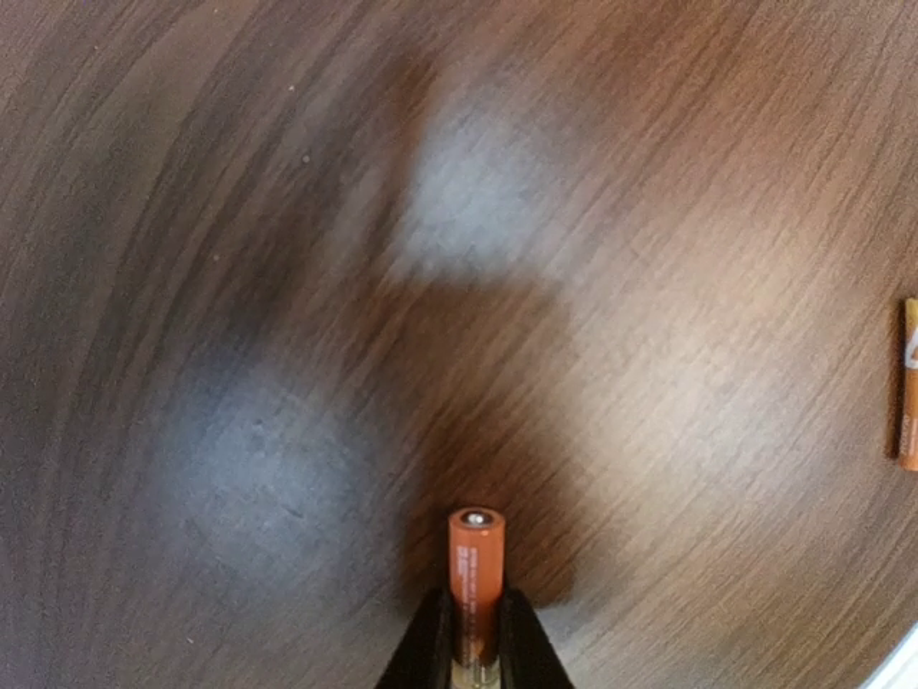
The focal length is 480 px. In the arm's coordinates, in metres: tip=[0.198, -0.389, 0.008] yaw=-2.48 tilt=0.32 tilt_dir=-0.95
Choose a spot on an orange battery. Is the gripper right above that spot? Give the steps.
Orange battery: at (476, 527)
Where the gripper would land: (476, 609)
Offset right in the image ≈ 0.000 m
Offset up in the image ≈ 0.021 m
Image right, in the arm's axes = (cos(yaw), sin(yaw)) = (cos(-2.48), sin(-2.48)) = (-0.789, -0.614)
Image up, in the arm's axes = (-sin(yaw), cos(yaw)) = (0.614, -0.789)
Move = offset right · image right + offset up · image up = 0.000 · (-0.789, -0.614) + 0.021 · (0.614, -0.789) = (0.013, -0.017) m
Target = tip + move = (0.198, -0.389) + (0.013, -0.017) = (0.211, -0.406) m
Distance to move = √(0.013² + (-0.017)²) = 0.021 m
Lined up (within 0.02 m)? 0.021 ≥ 0.02, so no
